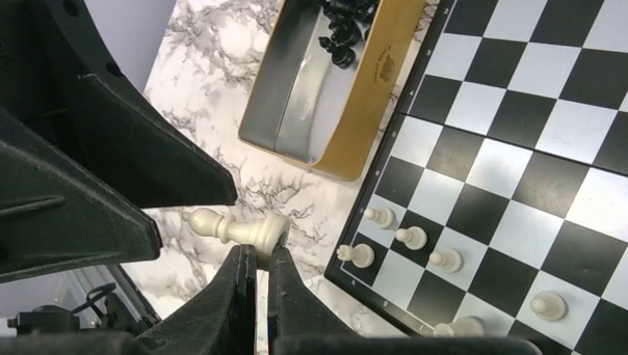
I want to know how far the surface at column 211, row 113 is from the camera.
21.7 inches.

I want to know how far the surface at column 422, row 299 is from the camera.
12.0 inches.

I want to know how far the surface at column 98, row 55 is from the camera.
7.5 inches.

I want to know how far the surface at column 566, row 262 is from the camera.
10.1 inches.

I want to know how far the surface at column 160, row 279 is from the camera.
21.7 inches.

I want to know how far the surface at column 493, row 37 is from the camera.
12.4 inches.

